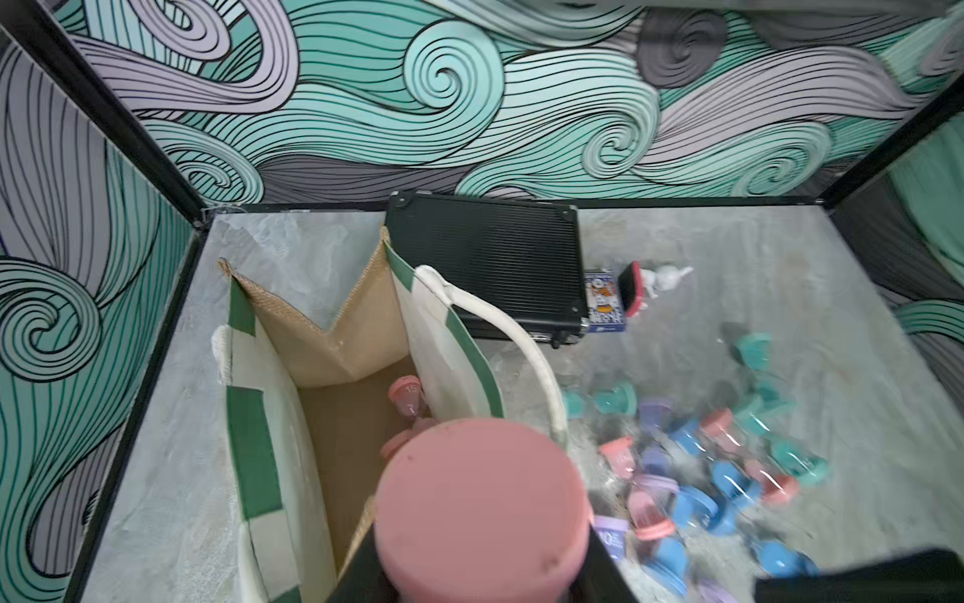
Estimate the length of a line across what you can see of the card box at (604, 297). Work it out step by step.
Real size ~ 9.4 cm
Opposite edges: (603, 270), (607, 332)
Size in pixels = sqrt((607 - 603)**2 + (332 - 270)**2) = 62 px
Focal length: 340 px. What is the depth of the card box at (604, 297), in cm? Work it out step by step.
Distance = focal length * real size / size in pixels = 340 * 9.4 / 62 = 51.5 cm
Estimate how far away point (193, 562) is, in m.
0.36
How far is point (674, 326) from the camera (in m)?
0.52
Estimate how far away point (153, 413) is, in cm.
42.4
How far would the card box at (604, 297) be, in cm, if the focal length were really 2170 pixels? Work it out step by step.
Distance = focal length * real size / size in pixels = 2170 * 9.4 / 62 = 329.0 cm
